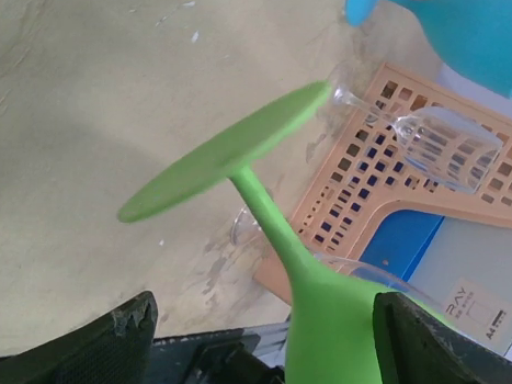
forward reach from the jaw tips to the stem @ (293, 252) ... 1.4cm
the stem @ (293, 252) left-right offset from the jaws ... 0.6cm right
